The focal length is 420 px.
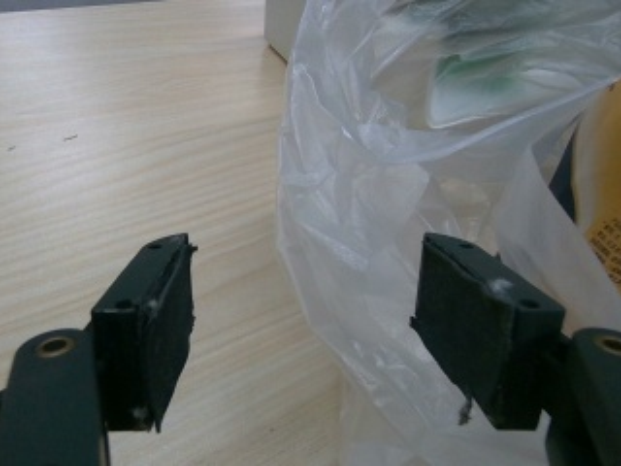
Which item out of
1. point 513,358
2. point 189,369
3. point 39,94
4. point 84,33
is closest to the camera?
point 513,358

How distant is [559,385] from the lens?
2.80 inches

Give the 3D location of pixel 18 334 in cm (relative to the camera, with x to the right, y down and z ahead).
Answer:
(-11.9, 4.2, 16.1)

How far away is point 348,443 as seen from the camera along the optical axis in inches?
6.36

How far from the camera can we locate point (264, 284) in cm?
20.4

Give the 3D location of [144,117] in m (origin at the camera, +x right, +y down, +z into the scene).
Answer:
(-0.113, -0.078, 0.276)

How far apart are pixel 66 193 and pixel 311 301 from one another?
14.5cm

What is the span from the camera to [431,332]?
98 mm

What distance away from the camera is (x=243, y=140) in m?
0.279

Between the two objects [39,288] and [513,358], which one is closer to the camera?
[513,358]

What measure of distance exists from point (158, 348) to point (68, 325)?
0.407 ft

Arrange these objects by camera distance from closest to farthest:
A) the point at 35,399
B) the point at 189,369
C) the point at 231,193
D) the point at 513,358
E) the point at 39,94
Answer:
the point at 35,399
the point at 513,358
the point at 189,369
the point at 231,193
the point at 39,94

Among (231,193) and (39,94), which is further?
(39,94)

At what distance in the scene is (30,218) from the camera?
201mm

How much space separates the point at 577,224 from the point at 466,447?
0.098 metres

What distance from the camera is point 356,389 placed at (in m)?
0.177

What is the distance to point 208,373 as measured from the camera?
0.551 ft

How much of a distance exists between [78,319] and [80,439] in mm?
145

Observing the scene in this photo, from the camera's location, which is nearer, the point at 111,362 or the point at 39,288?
the point at 111,362

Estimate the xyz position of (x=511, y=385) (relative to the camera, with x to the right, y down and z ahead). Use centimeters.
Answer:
(3.4, 2.6, 7.5)

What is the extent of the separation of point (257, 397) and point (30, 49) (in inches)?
12.66

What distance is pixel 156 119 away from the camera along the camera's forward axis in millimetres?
277

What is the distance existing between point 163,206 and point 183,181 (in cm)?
2.4
